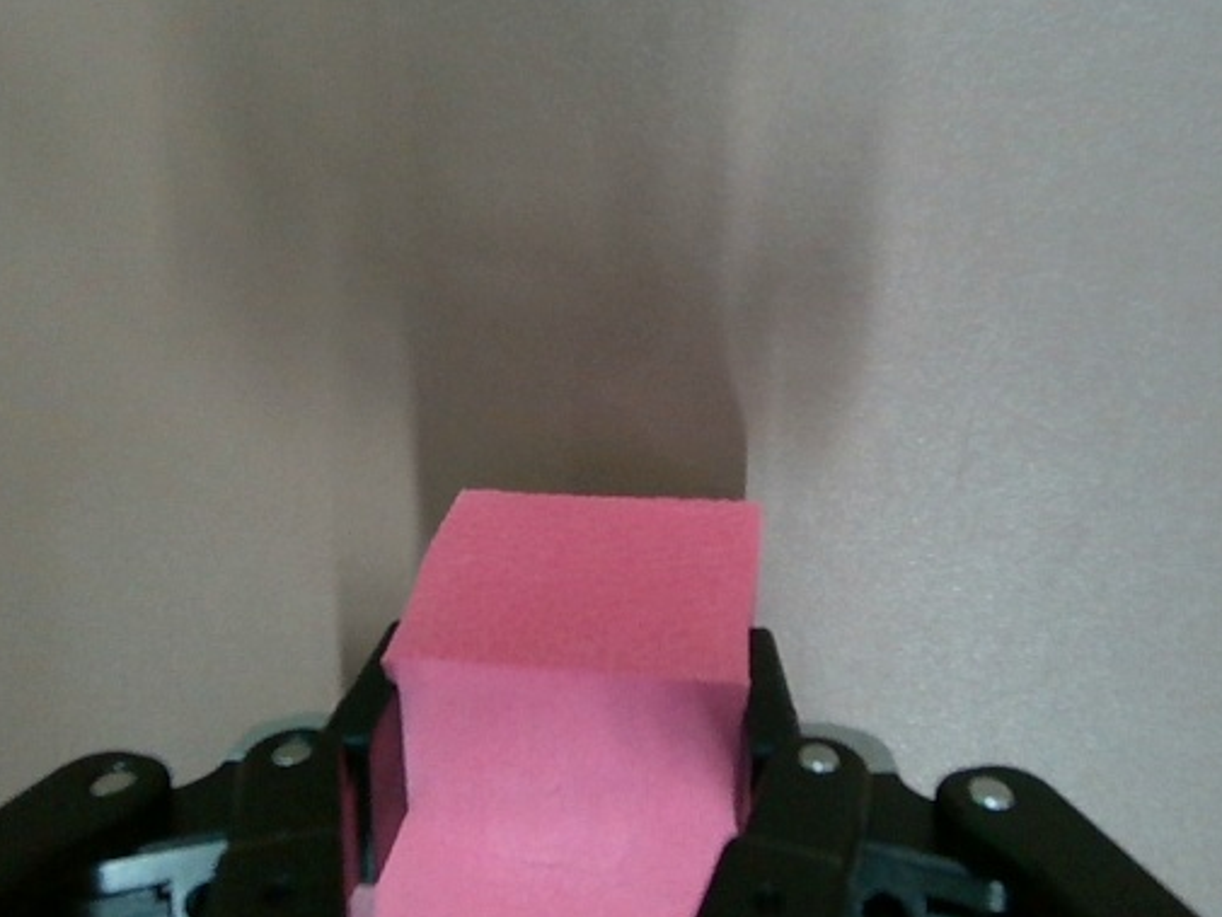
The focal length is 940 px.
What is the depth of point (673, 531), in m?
0.161
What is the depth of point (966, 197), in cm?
17.8
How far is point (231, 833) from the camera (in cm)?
9.4
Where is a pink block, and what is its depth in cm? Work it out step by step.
Location: (569, 654)
Endpoints: (402, 704), (741, 721)
Size in pixels = √((741 − 402)² + (721 − 704)²) = 339 px
True size ≈ 4.8 cm
Depth = focal length × true size / size in pixels = 940 × 4.8 / 339 = 13.3 cm
